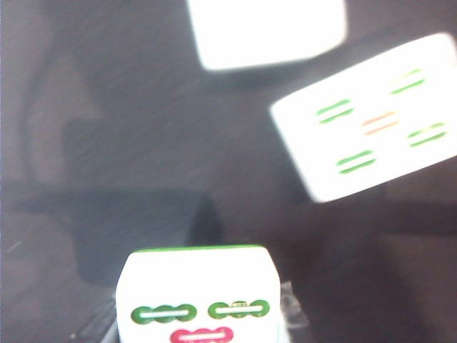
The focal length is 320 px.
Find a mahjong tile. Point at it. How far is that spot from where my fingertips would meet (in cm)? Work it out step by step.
Where the fingertips would meet: pixel (202, 302), depth ≈ 9.5 cm
Mahjong tile: pixel (375, 123), depth ≈ 9.3 cm
Ahead = object depth - fingertip depth = 9.3 - 9.5 = -0.2 cm
Right of the fingertips ≈ 4.9 cm
Down from the fingertips ≈ -5.2 cm
Distance = √(ahead² + right² + down²) = √((-0.2)² + 4.9² + (-5.2)²) = 7.1 cm
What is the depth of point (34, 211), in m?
0.131
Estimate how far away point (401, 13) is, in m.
0.106
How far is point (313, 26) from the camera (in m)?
0.108
